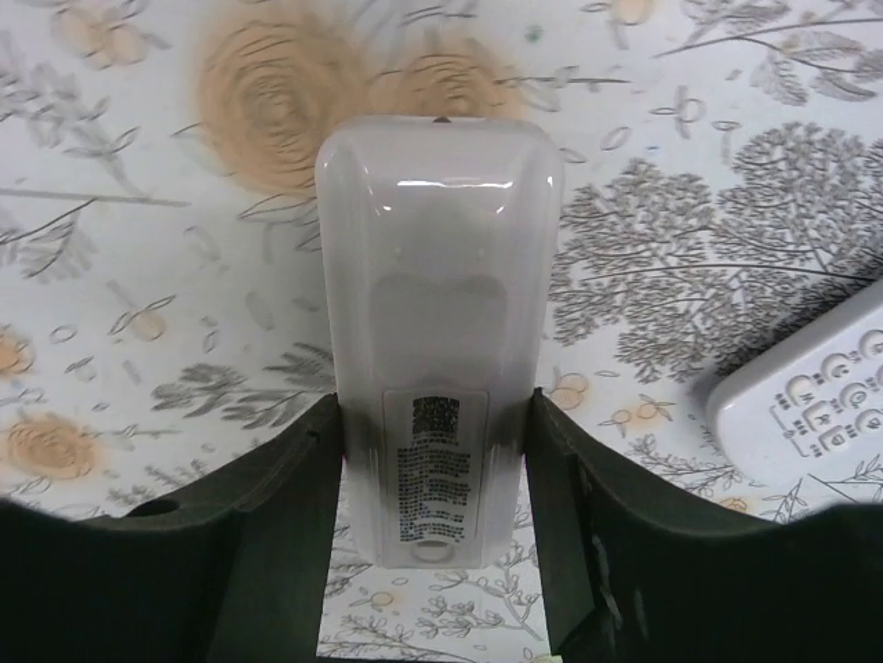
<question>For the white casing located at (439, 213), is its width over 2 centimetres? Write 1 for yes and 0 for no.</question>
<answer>1</answer>
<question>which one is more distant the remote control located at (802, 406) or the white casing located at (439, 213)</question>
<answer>the remote control</answer>
